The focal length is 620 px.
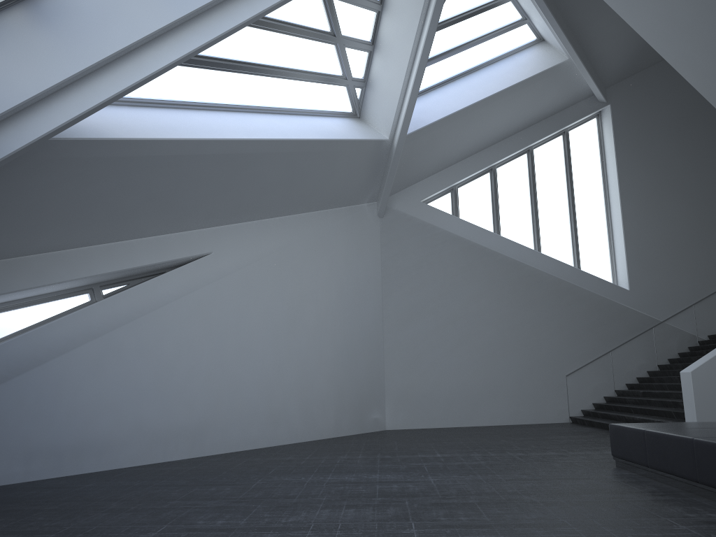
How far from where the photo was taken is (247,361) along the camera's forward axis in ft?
39.0

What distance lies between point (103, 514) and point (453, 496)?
350 centimetres

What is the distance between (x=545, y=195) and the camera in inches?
743

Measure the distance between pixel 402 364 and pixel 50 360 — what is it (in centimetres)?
936

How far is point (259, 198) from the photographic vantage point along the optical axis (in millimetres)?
12428

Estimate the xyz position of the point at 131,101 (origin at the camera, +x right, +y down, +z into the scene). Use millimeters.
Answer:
(-3618, -2678, 9917)

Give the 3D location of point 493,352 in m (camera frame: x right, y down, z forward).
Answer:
(3.70, 2.27, 16.86)

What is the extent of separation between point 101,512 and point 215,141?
6.26m

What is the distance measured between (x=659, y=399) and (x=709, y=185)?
8.96m

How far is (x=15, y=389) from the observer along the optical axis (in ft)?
27.0

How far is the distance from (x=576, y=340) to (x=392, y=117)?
27.2ft

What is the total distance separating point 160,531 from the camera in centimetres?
523

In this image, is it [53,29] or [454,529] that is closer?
[454,529]

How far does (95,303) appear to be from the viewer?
9.51 metres

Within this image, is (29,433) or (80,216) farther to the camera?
(80,216)

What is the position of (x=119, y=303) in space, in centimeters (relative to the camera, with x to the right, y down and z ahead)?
(-377, 55, 979)

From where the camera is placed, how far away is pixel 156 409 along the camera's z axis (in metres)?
10.0

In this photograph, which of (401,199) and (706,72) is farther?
(401,199)

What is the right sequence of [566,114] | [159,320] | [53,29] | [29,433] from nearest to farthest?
[53,29] → [29,433] → [159,320] → [566,114]

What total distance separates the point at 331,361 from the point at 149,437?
16.7 feet

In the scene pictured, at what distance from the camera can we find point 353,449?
443 inches

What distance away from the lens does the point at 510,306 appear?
1723cm

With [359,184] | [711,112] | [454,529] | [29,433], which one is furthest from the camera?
[711,112]
